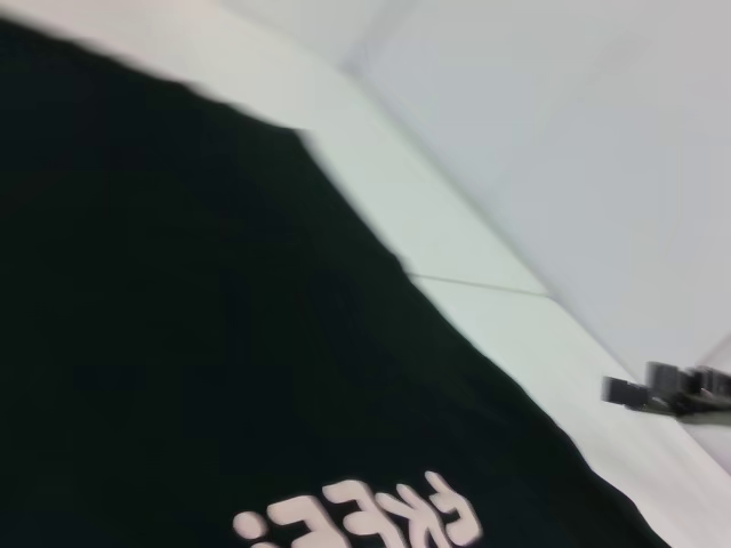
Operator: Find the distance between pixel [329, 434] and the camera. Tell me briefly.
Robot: Approximately 40.2 cm.
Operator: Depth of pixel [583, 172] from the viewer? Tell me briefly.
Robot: The depth is 98.3 cm.
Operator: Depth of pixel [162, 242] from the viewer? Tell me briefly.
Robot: 44.8 cm, roughly.
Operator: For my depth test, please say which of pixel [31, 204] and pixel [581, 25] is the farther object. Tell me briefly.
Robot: It's pixel [581, 25].
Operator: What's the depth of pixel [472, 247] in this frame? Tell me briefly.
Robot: That's 92.1 cm.
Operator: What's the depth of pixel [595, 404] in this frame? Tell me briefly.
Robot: The camera is 73.8 cm from pixel [595, 404].
